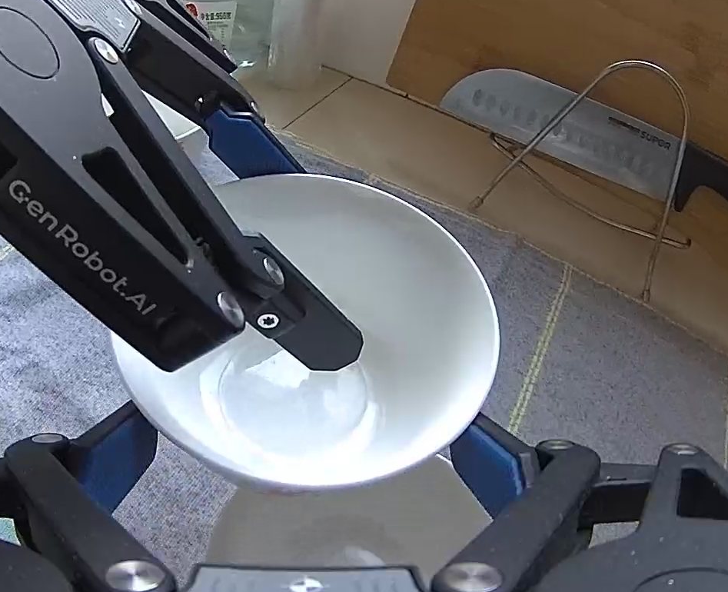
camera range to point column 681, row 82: 32 cm
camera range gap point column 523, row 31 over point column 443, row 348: 20 cm
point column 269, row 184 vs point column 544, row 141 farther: point column 544, row 141
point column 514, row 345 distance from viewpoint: 33 cm
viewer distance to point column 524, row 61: 36 cm
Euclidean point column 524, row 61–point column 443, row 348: 28 cm
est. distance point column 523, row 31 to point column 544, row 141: 8 cm
